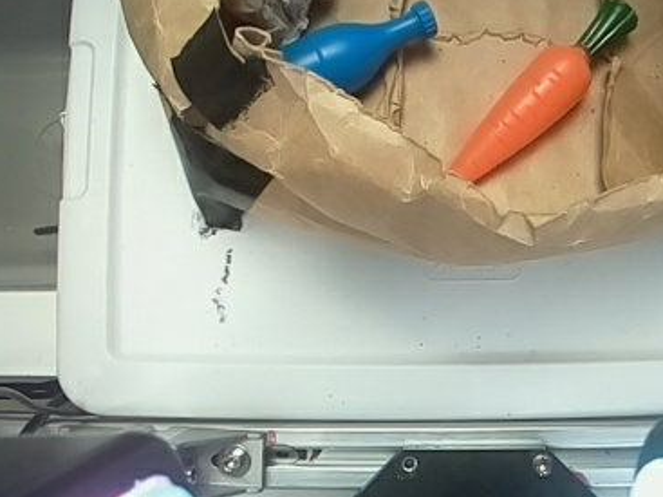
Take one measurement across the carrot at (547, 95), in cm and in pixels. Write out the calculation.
Actual size ≈ 2.8 cm
Endpoints: (523, 71), (565, 113)
Apparent size = sqrt((565 - 523)^2 + (113 - 71)^2) = 59 px
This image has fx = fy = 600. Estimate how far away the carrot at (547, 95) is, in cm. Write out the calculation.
Distance = focal length * actual size / apparent size = 600 * 2.8 / 59 = 28.5 cm
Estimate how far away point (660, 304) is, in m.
0.29
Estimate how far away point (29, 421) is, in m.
0.30
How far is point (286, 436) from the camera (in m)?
0.29
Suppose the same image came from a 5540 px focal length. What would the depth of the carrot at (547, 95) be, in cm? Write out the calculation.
Distance = focal length * actual size / apparent size = 5540 * 2.8 / 59 = 262.9 cm
